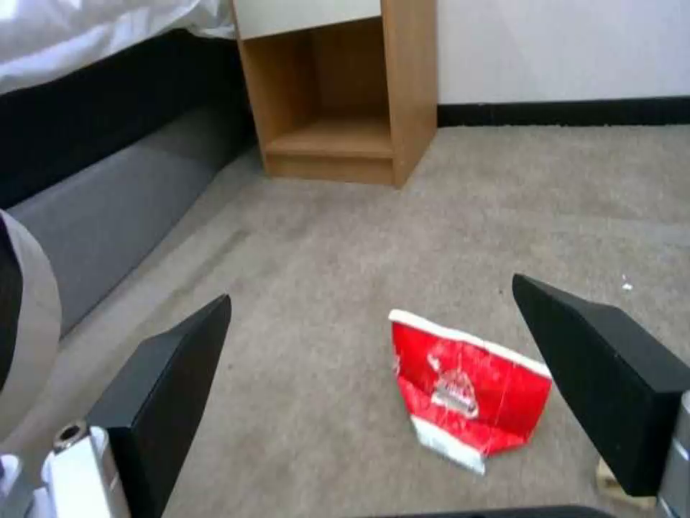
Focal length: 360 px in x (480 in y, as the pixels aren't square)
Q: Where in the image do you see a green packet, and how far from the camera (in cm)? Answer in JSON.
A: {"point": null, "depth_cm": null}
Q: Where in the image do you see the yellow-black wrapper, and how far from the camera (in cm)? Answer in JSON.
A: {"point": null, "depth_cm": null}
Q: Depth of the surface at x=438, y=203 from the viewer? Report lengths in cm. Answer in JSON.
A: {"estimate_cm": 72.3}
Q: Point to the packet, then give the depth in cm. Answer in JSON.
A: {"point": [467, 388], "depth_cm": 35.7}
